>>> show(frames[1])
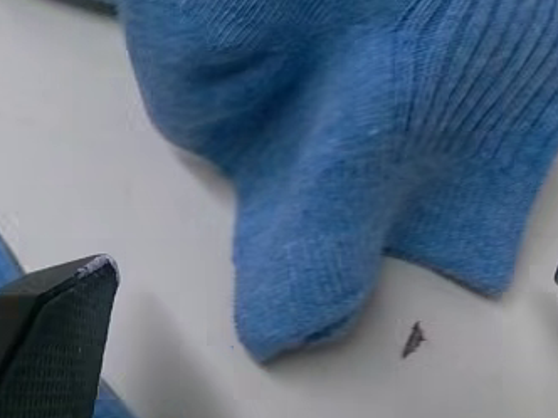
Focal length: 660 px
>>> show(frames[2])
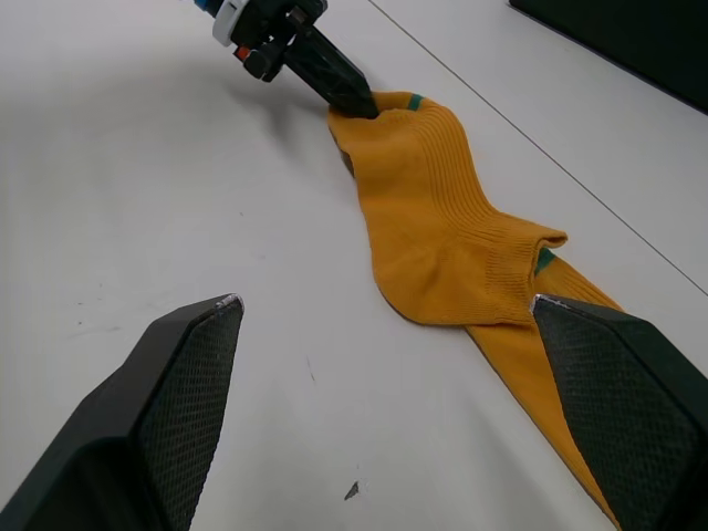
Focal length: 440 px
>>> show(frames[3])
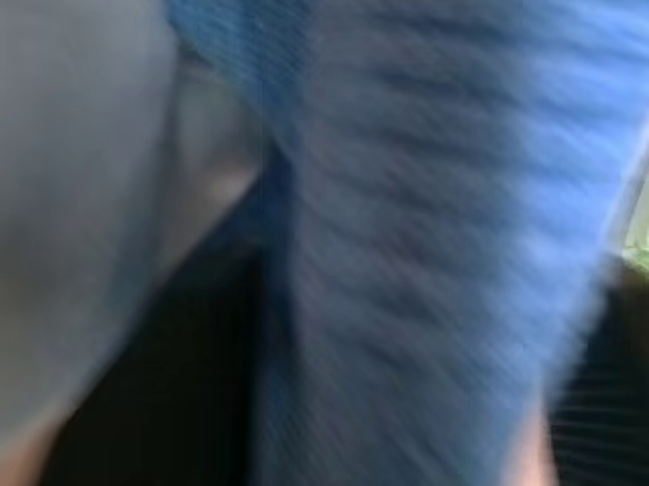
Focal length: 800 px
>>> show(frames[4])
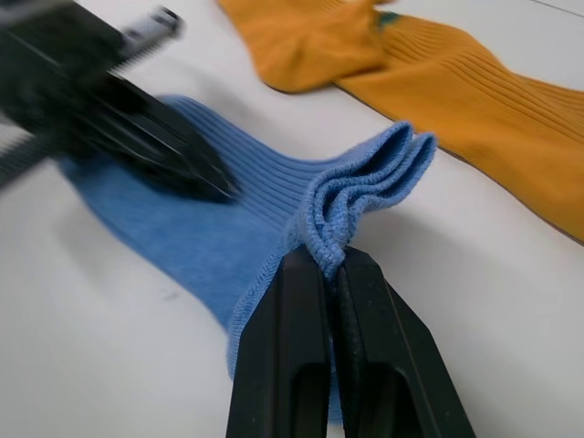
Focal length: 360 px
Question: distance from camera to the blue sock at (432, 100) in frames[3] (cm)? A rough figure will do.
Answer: 5 centimeters.

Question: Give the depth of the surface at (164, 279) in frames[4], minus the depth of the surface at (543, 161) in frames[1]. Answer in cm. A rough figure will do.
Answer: 4 centimeters.

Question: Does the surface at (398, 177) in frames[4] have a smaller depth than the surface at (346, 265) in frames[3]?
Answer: No.

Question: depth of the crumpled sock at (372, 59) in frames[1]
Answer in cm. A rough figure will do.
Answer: 11 centimeters.

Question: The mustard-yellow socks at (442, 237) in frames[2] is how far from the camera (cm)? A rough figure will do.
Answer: 22 centimeters.

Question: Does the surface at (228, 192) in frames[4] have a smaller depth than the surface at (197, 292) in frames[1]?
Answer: No.

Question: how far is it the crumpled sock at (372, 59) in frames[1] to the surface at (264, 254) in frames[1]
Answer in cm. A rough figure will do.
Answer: 4 centimeters.

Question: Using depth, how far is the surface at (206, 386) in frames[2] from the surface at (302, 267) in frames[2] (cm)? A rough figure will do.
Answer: 13 centimeters.

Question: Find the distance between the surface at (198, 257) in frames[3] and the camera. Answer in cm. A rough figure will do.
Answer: 8 centimeters.

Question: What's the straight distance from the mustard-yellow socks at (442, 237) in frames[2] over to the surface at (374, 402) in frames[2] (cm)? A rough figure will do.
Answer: 9 centimeters.

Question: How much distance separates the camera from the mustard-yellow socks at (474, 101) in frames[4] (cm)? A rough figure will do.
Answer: 18 centimeters.

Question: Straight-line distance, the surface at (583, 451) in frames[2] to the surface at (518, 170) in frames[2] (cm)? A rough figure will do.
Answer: 23 centimeters.

